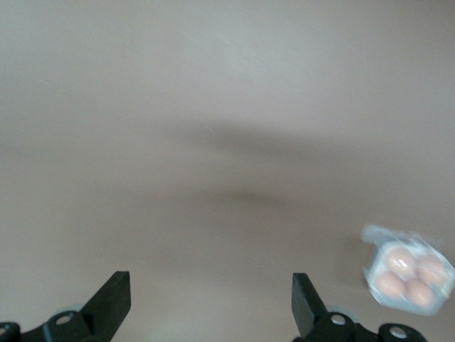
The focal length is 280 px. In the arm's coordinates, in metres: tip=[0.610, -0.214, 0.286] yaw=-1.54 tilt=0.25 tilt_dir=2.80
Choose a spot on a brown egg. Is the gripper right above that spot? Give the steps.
Brown egg: at (389, 284)
Where the gripper would land: (239, 154)
Error right in the image ≈ 0.240 m
Error up in the image ≈ -0.199 m
Image right, in the arm's axes = (cos(yaw), sin(yaw)) = (cos(-1.54), sin(-1.54)) = (0.031, -1.000)
Image up, in the arm's axes = (-sin(yaw), cos(yaw)) = (1.000, 0.031)
Move = error right × image right + error up × image up = 0.240 × (0.031, -1.000) + (-0.199) × (1.000, 0.031) = (-0.192, -0.246) m
New position = tip + move = (0.610, -0.214) + (-0.192, -0.246) = (0.418, -0.460) m
Length of the move = √((-0.192)² + (-0.246)²) = 0.312 m
Lined up (within 0.02 m)? 0.312 ≥ 0.02, so no
